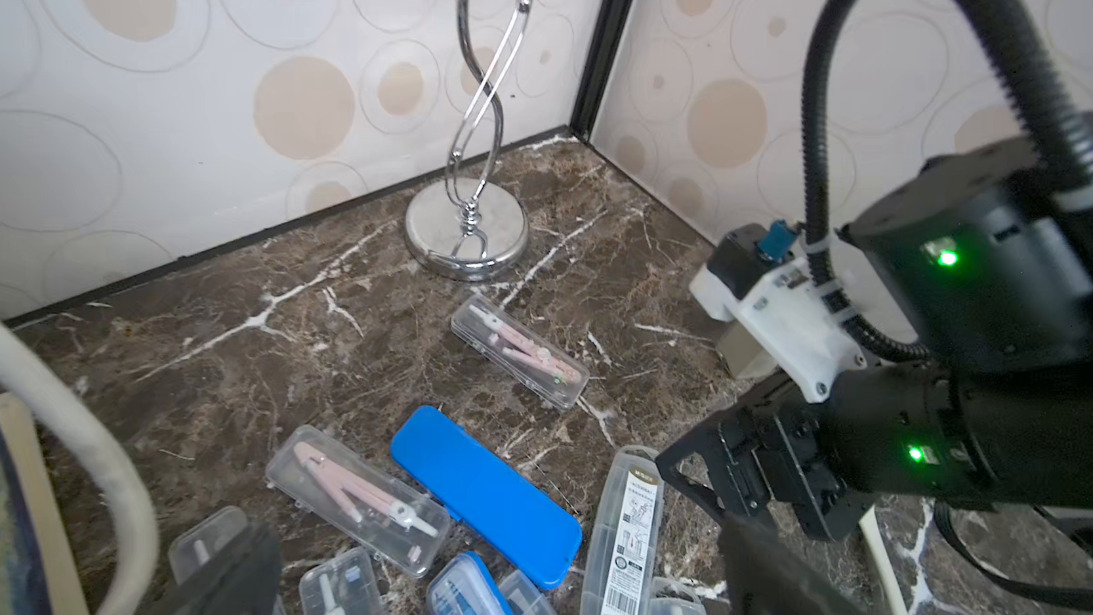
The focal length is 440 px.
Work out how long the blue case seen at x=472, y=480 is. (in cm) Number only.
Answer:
15.7
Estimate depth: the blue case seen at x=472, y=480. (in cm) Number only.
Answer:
33.7
